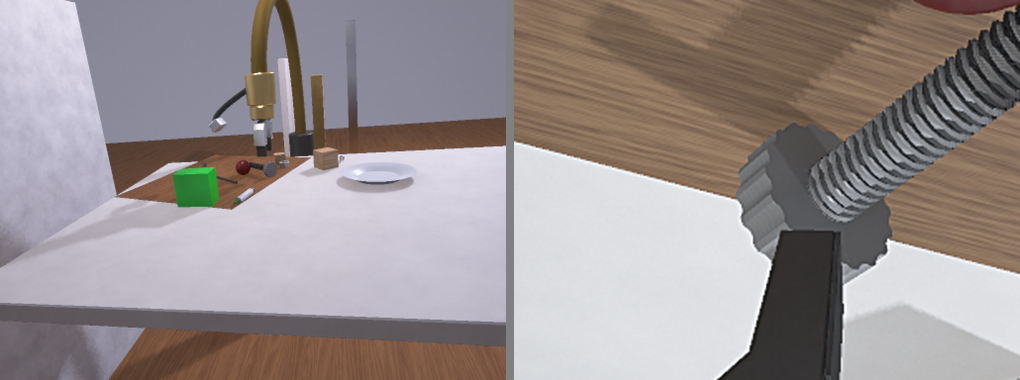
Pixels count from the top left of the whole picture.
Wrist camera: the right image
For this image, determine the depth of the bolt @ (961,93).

Close to 12.2 centimetres.

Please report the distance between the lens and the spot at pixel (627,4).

About 15.1 centimetres.

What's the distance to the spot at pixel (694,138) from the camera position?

Close to 17.8 centimetres.

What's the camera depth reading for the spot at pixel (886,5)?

Its depth is about 13.9 centimetres.

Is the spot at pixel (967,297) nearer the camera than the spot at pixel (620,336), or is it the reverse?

It looks like the spot at pixel (967,297) is nearer.

